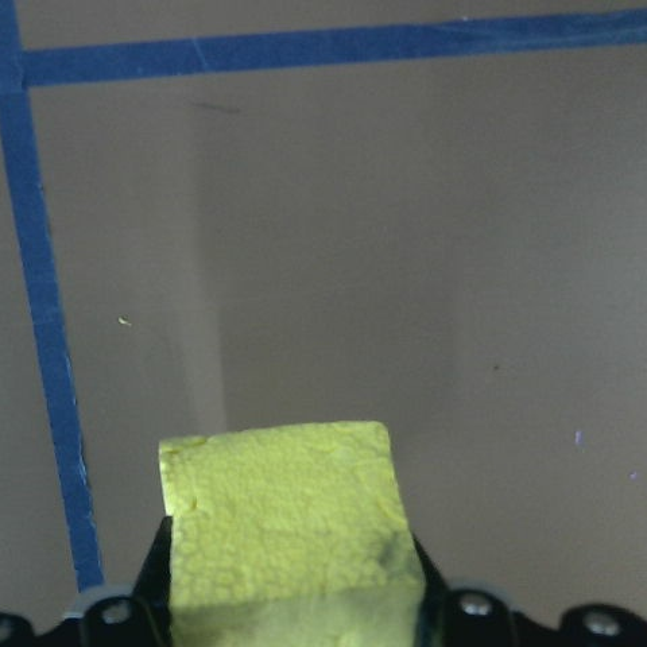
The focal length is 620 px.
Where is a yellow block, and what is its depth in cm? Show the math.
Position in the image: (294, 549)
Edge pixels: (171, 548), (409, 531)
Size in pixels = √((409 − 171)² + (548 − 531)²) = 239 px
True size ≈ 5.1 cm
Depth = focal length × true size / size in pixels = 620 × 5.1 / 239 = 13.2 cm
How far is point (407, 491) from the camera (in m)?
0.236
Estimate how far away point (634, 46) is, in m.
0.194
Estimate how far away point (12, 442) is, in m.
0.216
